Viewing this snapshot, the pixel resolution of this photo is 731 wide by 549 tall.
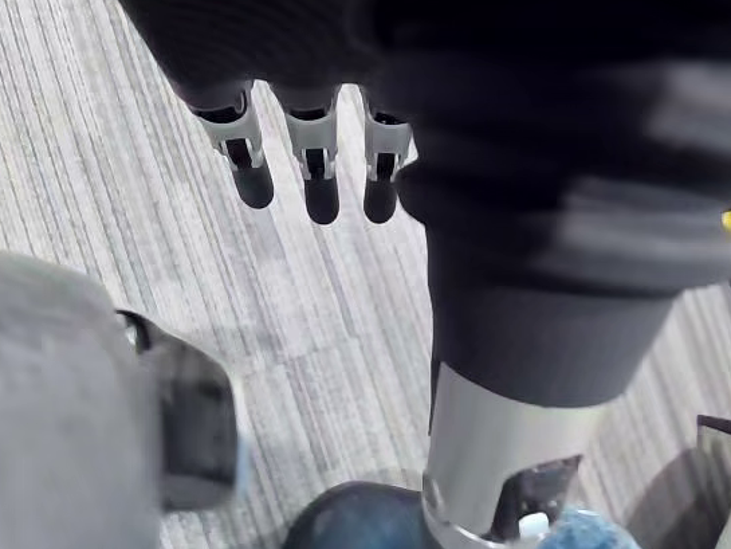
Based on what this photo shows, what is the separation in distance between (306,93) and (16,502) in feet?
0.542

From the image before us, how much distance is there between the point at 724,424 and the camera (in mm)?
751

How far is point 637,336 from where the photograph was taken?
0.235ft

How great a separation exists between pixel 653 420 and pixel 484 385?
79.7 centimetres

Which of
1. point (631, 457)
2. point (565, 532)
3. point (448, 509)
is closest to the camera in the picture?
point (448, 509)

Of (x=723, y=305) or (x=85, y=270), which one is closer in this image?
(x=85, y=270)

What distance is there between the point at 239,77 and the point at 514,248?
0.223 feet

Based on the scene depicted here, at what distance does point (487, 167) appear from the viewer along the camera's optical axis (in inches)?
2.42

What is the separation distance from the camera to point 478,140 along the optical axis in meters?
0.061

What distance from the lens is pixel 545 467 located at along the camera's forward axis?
87 millimetres

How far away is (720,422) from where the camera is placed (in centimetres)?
74.5

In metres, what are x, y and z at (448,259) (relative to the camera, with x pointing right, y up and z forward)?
(0.015, 0.003, 0.072)

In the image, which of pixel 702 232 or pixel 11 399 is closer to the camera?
pixel 702 232

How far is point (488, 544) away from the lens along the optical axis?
11.0cm

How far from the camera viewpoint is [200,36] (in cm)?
7.4

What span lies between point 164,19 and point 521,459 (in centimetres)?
10.8

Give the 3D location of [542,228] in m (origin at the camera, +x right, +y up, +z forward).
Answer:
(0.027, 0.007, 0.059)

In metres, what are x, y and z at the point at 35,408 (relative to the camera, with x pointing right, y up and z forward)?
(-0.125, -0.051, 0.164)

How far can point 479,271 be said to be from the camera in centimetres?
6.8

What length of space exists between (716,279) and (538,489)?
0.192ft

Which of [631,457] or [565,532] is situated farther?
[631,457]

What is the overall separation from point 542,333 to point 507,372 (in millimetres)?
11

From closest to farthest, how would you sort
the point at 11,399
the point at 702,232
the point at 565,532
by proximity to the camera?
the point at 702,232
the point at 11,399
the point at 565,532
